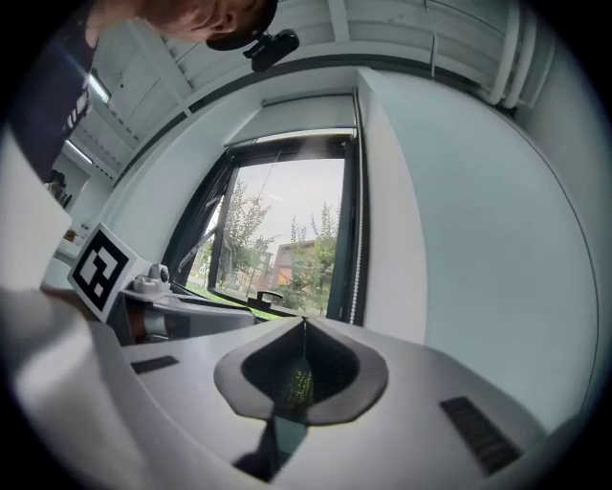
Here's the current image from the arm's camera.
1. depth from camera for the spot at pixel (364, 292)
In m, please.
0.286 m
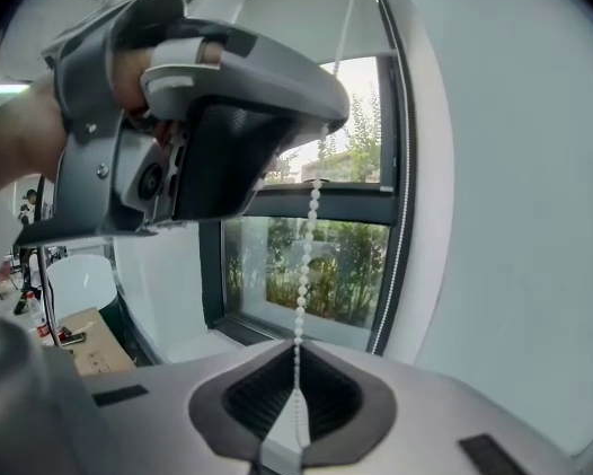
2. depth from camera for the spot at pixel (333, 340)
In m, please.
0.648 m
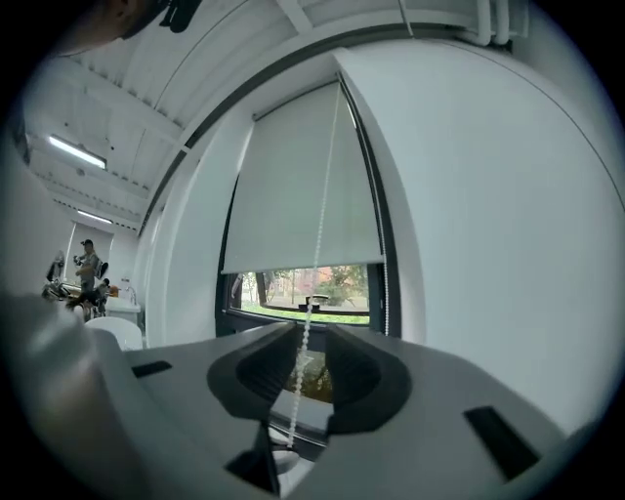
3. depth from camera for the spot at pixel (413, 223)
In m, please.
0.142 m
